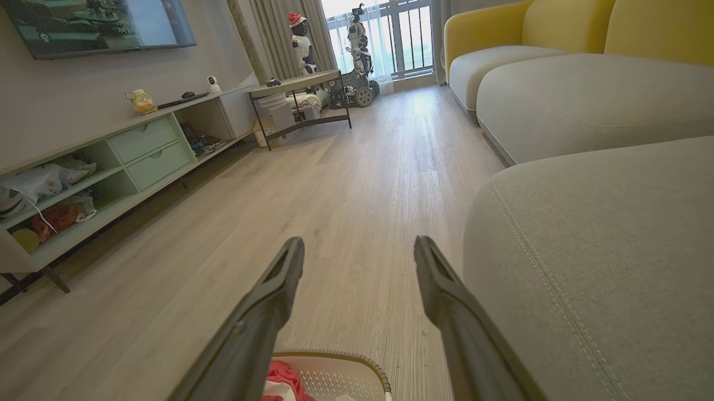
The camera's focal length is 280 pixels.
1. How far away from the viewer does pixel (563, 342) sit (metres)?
Looks like 0.234 meters.
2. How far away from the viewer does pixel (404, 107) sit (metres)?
Looks like 2.711 meters.
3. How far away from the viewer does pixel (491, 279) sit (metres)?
Looks like 0.371 meters.
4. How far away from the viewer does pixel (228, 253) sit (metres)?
Looks like 1.100 meters.
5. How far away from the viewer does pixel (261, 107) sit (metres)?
Looks like 2.278 meters.
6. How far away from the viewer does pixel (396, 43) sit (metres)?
Looks like 3.576 meters.
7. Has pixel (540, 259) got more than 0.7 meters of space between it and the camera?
no
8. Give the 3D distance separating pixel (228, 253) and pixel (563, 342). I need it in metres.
Around 1.107 meters, point to point.
